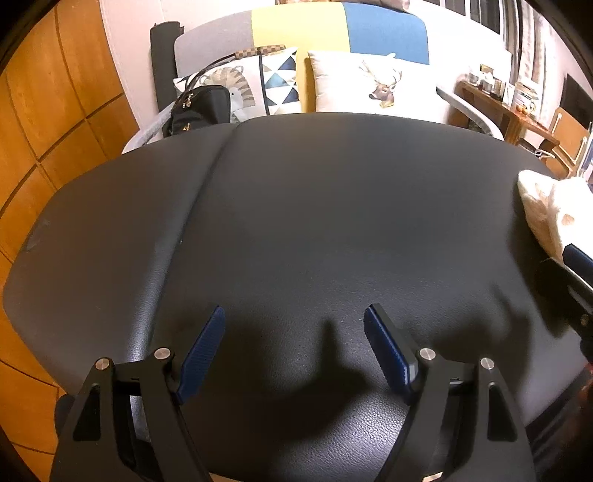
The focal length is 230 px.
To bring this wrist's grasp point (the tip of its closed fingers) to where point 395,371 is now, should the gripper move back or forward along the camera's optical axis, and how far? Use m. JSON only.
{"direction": "back", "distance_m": 0.058}

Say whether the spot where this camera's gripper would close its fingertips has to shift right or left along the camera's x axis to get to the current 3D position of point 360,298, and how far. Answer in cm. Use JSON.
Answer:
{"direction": "right", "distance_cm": 5.1}

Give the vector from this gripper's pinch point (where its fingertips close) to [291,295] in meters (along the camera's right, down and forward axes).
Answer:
(0.000, 0.001, 0.038)

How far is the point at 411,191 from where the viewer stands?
22.4 cm

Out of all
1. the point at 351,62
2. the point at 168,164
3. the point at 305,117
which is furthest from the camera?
the point at 351,62

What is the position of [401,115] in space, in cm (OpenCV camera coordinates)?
(40.8, -49.4, 67.6)

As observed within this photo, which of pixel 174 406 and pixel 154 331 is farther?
pixel 154 331

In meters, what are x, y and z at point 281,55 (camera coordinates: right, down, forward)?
(-0.037, -0.686, 0.600)

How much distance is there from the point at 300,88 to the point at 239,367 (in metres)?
0.909

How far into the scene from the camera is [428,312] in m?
0.144

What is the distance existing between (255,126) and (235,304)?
335 mm

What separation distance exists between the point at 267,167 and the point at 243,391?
0.249 m

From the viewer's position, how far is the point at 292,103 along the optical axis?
718 mm

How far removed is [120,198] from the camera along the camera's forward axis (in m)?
0.298

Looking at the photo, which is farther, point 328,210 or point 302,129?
point 302,129

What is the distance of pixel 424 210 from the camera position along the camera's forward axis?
205mm

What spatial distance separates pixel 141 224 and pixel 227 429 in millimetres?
249

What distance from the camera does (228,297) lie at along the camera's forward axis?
174mm

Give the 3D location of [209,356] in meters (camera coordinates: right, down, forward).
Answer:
(-0.038, 0.050, 0.093)

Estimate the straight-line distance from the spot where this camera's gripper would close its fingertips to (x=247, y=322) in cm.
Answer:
4.7

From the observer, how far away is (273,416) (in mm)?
115

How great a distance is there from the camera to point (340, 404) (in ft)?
0.380

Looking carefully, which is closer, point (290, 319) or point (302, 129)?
point (290, 319)

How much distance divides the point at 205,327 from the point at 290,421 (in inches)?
3.28

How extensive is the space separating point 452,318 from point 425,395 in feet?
0.387

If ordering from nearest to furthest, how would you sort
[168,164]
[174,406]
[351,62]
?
[174,406] < [168,164] < [351,62]

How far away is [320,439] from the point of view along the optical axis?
0.102m
